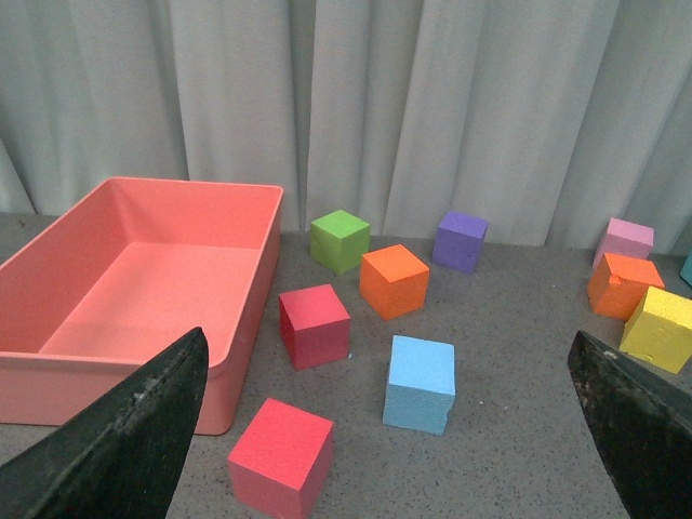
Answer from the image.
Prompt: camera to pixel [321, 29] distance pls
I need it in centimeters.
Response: 54

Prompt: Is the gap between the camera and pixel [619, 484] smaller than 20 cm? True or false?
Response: true

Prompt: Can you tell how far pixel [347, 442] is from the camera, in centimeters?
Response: 39

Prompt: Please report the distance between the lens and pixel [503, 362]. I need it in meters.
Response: 0.48

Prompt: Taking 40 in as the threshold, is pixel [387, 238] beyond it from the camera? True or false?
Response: false

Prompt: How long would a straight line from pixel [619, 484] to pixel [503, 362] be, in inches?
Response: 17

